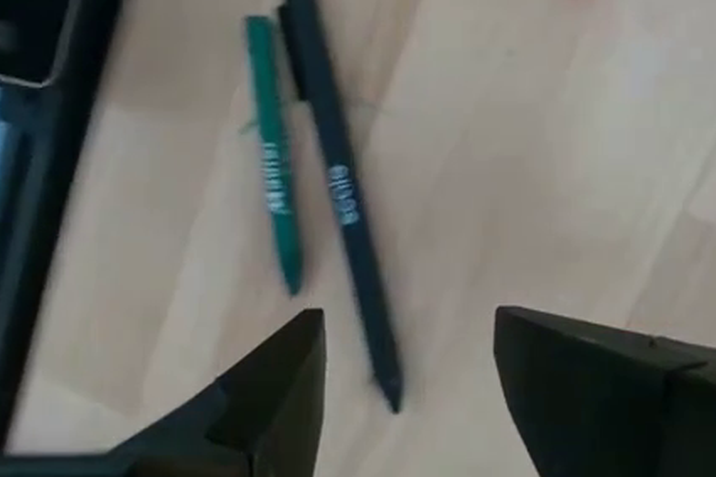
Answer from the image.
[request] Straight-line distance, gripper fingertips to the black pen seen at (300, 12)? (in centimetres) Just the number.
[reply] 10.7
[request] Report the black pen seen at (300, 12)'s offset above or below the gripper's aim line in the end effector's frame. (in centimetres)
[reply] up: 6.2
